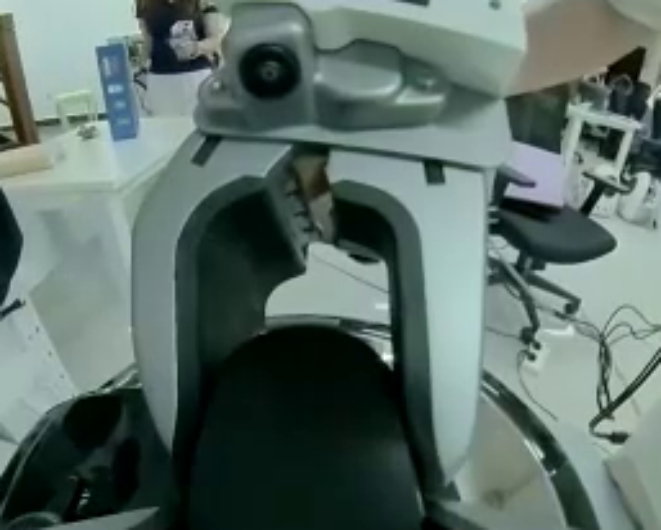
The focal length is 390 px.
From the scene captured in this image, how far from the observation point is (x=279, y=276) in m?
0.171

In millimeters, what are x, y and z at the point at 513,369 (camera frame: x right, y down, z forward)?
(722, 393, 1423)

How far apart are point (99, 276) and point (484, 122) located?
207.5cm

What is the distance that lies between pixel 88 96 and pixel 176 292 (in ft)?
14.966

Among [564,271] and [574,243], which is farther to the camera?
[564,271]

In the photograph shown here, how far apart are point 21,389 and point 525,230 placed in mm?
1641

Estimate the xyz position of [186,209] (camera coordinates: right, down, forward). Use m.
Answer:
(-0.045, -0.018, 0.119)

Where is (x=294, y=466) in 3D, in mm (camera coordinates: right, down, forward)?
(-9, 55, 96)

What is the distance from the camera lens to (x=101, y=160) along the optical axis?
39.05 inches

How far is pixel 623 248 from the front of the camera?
2.486m

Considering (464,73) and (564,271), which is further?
(564,271)

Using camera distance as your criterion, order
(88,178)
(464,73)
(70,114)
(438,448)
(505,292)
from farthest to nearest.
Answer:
(70,114), (505,292), (88,178), (464,73), (438,448)

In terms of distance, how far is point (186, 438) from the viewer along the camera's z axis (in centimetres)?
9.7

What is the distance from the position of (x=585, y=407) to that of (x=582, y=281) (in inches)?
38.78

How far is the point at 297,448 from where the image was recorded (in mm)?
99

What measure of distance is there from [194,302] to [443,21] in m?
0.106

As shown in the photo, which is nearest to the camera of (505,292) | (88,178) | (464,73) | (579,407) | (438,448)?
(438,448)

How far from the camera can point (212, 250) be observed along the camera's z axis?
0.415ft

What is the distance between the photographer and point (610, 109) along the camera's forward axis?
317.8 cm

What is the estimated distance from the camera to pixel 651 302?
1.940 metres

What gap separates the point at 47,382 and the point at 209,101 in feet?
2.425

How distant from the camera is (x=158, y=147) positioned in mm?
1112

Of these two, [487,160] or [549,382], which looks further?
[549,382]
